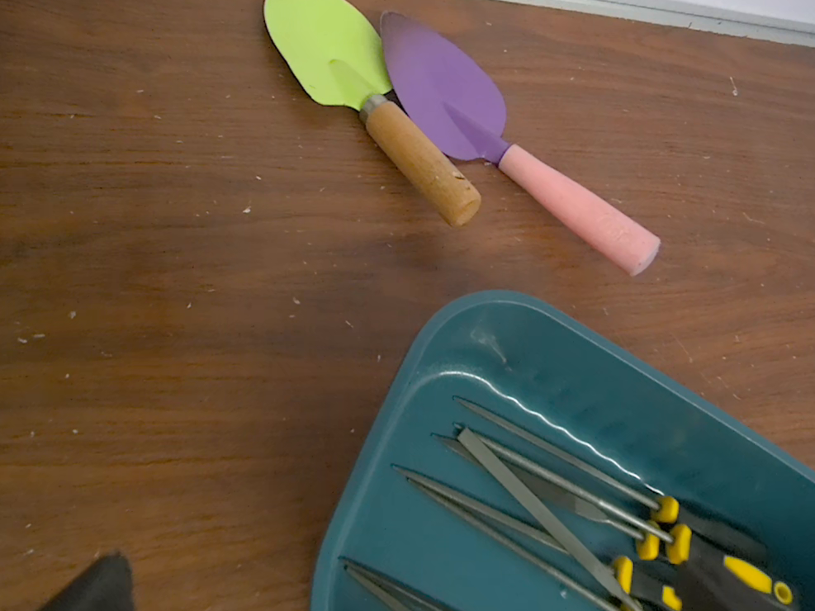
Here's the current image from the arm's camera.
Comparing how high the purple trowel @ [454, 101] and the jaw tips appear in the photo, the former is higher.
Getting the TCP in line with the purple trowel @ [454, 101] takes 37 mm to the right and 8 mm up.
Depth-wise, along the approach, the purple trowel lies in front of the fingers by 296 mm.
